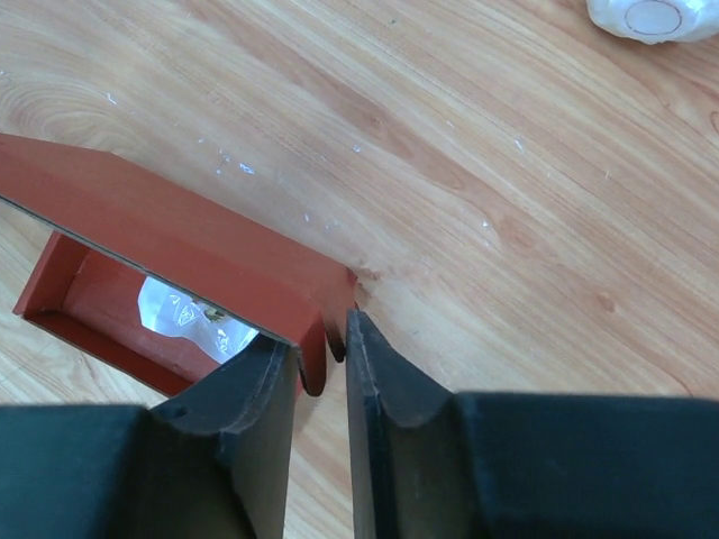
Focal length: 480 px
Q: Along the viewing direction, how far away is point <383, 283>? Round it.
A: 9 inches
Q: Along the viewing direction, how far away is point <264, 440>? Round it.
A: 3 inches
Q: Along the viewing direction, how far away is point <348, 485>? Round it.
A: 9 inches
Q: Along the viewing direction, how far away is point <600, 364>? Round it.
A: 9 inches
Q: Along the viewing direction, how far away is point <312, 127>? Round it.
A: 9 inches
